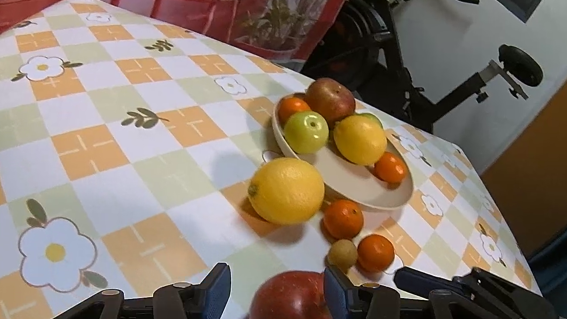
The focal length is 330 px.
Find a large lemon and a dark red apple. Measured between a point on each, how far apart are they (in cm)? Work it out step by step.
Large lemon: at (286, 189), depth ≈ 24.8 cm
Dark red apple: at (327, 97), depth ≈ 37.8 cm
Offset across the image ≈ 12.5 cm
Depth offset = 37.8 − 24.8 = 13.0 cm
Total distance = √(offset across the image² + depth offset²) = √(12.5² + 13.0²) = 18.0 cm
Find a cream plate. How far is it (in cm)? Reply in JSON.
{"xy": [353, 181], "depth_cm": 37.4}
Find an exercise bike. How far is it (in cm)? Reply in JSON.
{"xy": [363, 32], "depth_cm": 125.6}
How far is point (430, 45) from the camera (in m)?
1.34
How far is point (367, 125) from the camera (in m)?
0.36
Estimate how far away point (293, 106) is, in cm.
36.4
